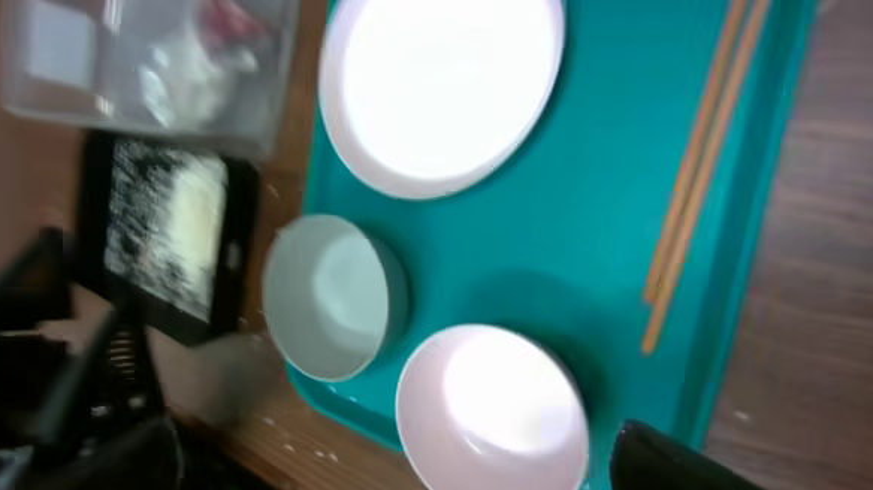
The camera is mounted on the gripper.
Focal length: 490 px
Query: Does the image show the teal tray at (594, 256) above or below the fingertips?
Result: above
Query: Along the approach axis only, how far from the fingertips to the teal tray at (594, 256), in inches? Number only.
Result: 7.8
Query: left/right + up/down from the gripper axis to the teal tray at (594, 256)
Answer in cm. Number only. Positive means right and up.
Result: [12.0, -4.4]
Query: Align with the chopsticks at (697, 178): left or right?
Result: right
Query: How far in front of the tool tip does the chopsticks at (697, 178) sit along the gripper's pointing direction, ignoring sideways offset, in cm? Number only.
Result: 18.4
